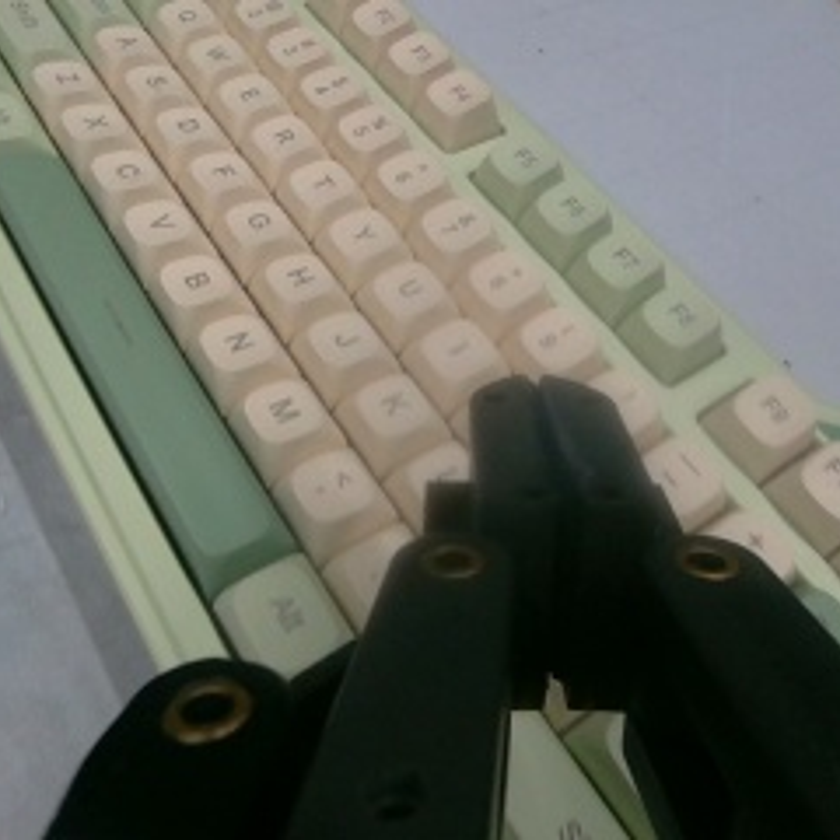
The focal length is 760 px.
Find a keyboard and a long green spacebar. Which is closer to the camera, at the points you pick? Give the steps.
Keyboard: at (285, 239), depth ≈ 17.0 cm
Long green spacebar: at (211, 502), depth ≈ 13.5 cm
Comparison: 13.5 < 17.0
Answer: long green spacebar
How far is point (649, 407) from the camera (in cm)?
15.4
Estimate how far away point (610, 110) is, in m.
0.27
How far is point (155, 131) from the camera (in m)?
0.18
